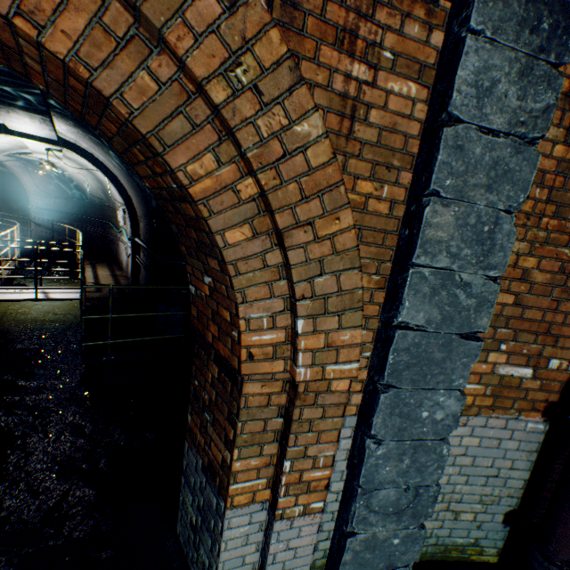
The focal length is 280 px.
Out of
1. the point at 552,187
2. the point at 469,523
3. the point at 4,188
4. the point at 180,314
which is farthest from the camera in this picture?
the point at 4,188

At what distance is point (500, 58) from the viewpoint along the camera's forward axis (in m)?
1.46

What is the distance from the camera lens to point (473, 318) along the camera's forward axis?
181cm

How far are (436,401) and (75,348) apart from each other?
783 cm

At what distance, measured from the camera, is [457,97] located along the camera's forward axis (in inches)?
57.5

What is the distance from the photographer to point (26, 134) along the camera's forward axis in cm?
634

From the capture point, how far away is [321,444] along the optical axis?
72.6 inches

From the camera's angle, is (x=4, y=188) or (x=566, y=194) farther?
(x=4, y=188)

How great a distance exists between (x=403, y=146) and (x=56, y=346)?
8346mm

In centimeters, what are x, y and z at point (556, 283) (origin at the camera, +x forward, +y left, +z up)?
(207, -197, 1)

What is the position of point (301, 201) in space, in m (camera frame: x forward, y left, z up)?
(1.39, -0.08, 0.41)

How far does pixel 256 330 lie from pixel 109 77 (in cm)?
131

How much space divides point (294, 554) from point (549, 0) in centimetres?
362

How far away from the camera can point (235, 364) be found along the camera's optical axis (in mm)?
1747

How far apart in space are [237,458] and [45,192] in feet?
56.5

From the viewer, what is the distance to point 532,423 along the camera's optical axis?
2307mm

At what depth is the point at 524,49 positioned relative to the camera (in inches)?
58.3

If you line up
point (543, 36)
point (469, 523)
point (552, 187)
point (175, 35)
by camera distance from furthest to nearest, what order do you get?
point (469, 523)
point (552, 187)
point (543, 36)
point (175, 35)

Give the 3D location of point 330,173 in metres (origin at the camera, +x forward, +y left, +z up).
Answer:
(1.40, -0.23, 0.55)

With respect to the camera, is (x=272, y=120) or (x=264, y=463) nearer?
(x=272, y=120)

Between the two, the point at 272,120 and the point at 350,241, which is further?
the point at 350,241

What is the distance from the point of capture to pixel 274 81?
121 centimetres

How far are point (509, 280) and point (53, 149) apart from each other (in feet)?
35.7
